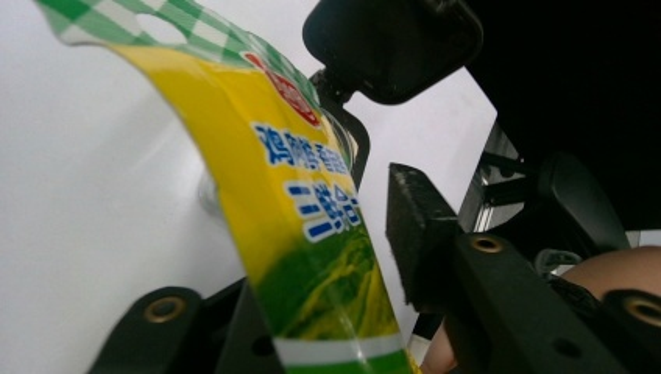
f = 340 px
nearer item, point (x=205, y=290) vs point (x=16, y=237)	Point (x=16, y=237).
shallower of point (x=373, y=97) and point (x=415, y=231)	Point (x=415, y=231).
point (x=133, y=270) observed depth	199 mm.
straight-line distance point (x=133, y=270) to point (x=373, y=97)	176 mm.
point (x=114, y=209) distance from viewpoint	200 mm.
